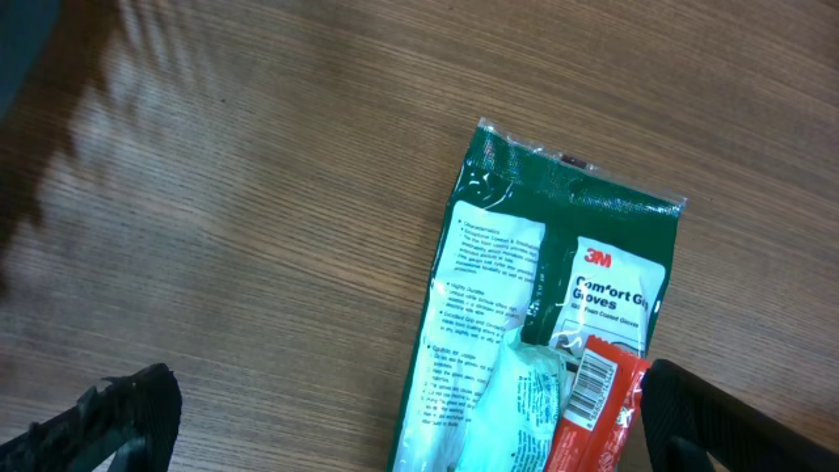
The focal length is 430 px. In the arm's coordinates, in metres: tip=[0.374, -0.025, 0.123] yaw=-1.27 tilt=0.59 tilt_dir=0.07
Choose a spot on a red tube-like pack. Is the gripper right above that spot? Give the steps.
Red tube-like pack: at (604, 404)
Spot straight below the gripper: (381, 329)
Offset right in the picture ≈ 0.095 m
Offset up in the picture ≈ -0.027 m
Picture right, in the arm's axes = (cos(yaw), sin(yaw)) = (cos(-1.27), sin(-1.27)) = (0.296, -0.955)
Picture up, in the arm's axes = (-sin(yaw), cos(yaw)) = (0.955, 0.296)
Move = offset right × picture right + offset up × picture up = 0.095 × (0.296, -0.955) + (-0.027) × (0.955, 0.296) = (0.002, -0.099) m
Goal = tip + move = (0.374, -0.025) + (0.002, -0.099) = (0.376, -0.124) m
Distance to move = √(0.002² + (-0.099)²) = 0.099 m
Lined up (within 0.02 m)? 0.099 ≥ 0.02, so no
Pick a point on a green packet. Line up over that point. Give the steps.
Green packet: at (555, 257)
Spot straight below the gripper: (381, 329)
Offset right in the picture ≈ 0.091 m
Offset up in the picture ≈ 0.040 m
Picture right, in the arm's axes = (cos(yaw), sin(yaw)) = (cos(-1.27), sin(-1.27)) = (0.296, -0.955)
Picture up, in the arm's axes = (-sin(yaw), cos(yaw)) = (0.955, 0.296)
Move = offset right × picture right + offset up × picture up = 0.091 × (0.296, -0.955) + 0.040 × (0.955, 0.296) = (0.065, -0.075) m
Goal = tip + move = (0.374, -0.025) + (0.065, -0.075) = (0.439, -0.100) m
Distance to move = √(0.065² + (-0.075)²) = 0.099 m
Lined up already (within 0.02 m)? 0.099 ≥ 0.02, so no
